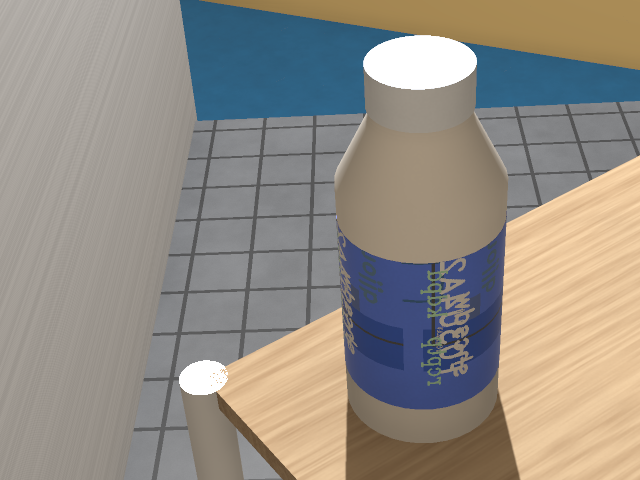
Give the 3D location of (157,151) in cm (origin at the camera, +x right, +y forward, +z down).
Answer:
(-13.4, 91.3, -7.3)

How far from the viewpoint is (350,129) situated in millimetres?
1088

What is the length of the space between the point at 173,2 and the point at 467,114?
768 mm

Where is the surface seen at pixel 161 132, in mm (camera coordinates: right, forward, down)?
(-133, 934, -91)

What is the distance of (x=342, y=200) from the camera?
30.9cm

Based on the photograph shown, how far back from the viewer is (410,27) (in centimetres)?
286.2

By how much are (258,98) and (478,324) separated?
2.363 meters

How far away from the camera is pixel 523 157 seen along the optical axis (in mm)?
1030

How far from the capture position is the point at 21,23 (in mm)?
564

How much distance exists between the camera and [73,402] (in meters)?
0.632

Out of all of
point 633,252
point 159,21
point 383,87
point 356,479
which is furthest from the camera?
point 159,21

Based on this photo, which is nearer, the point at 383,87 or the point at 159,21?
the point at 383,87

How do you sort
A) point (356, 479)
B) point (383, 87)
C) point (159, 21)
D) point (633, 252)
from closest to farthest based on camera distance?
1. point (383, 87)
2. point (356, 479)
3. point (633, 252)
4. point (159, 21)

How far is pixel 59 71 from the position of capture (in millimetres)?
630

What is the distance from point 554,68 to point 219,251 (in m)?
1.904

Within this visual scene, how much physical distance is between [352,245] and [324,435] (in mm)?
72

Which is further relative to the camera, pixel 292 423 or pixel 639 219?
pixel 639 219

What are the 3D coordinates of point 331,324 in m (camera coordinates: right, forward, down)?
(0.004, 0.394, 0.030)

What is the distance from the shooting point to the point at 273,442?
0.351 meters

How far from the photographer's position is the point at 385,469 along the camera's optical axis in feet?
1.113

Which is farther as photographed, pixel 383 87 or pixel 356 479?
pixel 356 479

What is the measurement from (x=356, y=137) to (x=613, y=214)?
0.166 m

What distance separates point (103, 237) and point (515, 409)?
1.374 feet
